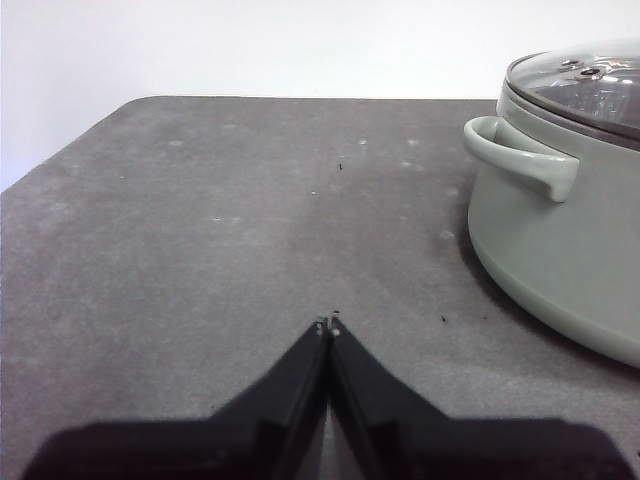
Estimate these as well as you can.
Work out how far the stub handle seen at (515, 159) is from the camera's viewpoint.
0.240m.
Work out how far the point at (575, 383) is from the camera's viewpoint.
0.260m.
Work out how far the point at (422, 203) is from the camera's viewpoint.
0.441m.
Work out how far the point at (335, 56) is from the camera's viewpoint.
0.725m.
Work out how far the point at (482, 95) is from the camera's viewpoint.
0.766m.
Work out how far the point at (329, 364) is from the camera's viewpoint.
0.111m.
